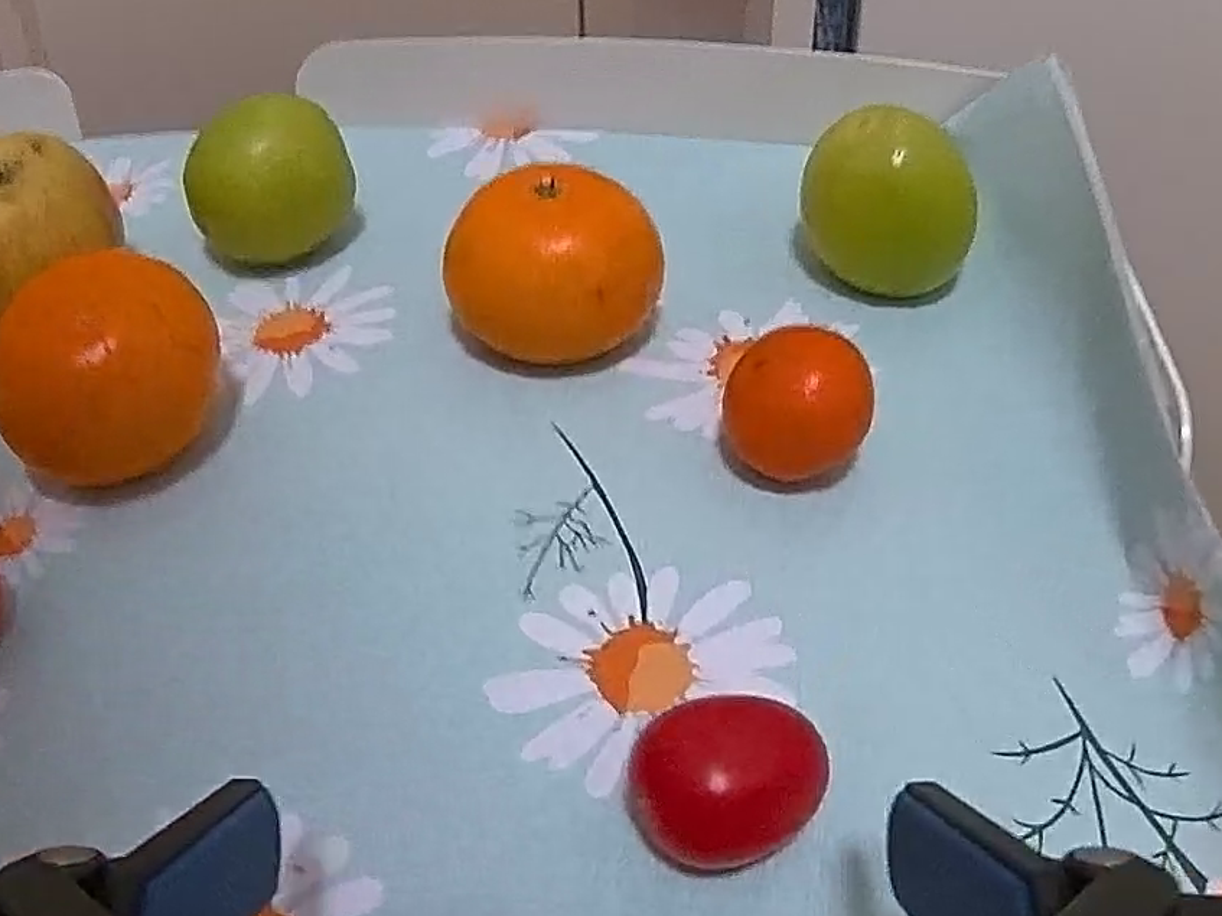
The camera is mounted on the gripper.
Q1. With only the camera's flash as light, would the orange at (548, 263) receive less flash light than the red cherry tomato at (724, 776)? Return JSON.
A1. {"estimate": "yes"}

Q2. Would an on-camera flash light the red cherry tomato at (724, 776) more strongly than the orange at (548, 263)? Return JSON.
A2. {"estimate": "yes"}

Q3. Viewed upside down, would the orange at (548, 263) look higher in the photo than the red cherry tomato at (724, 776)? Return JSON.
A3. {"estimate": "no"}

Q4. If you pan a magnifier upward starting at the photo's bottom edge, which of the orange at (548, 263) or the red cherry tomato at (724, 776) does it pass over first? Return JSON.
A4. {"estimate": "the red cherry tomato"}

